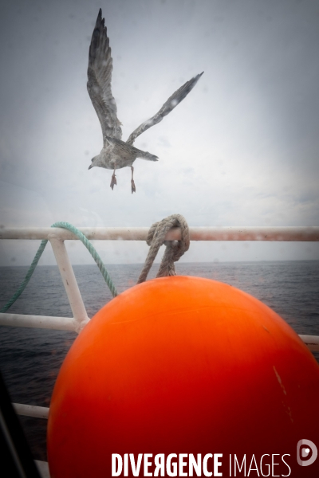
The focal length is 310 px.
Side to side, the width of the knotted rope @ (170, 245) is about 0.11 m.
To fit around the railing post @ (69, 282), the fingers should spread 0.05 m.
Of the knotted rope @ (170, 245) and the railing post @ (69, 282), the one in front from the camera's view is the knotted rope.
